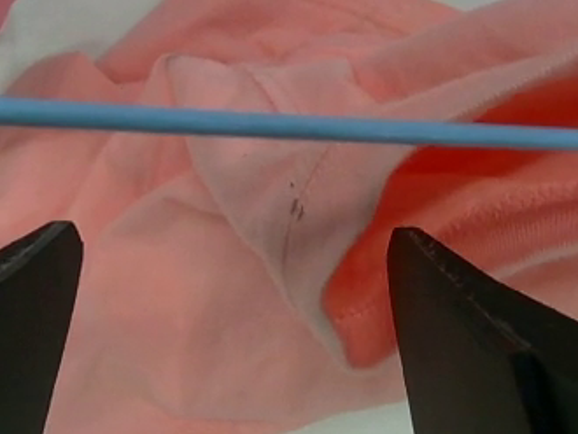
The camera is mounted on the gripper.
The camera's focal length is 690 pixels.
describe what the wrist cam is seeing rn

A crumpled pink-orange piece of fabric is lying on a whitish surface, with some folds showing a brighter orange-red. A thin blue bar crosses the view near the top. Two dark gripper fingers show at the lower left and lower right.

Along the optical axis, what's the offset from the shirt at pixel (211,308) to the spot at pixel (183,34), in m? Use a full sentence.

Measured from the camera, the spot at pixel (183,34) sits behind the shirt at pixel (211,308) by 0.081 m.

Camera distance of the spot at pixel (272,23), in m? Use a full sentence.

In camera coordinates, the spot at pixel (272,23) has a depth of 0.373 m.

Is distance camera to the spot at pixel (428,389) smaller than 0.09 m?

No

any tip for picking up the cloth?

pinch a raised fold and lift gently

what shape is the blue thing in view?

long, thin and straight, like a bar

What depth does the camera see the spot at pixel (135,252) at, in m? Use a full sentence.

In this image, the depth of the spot at pixel (135,252) is roughly 0.270 m.

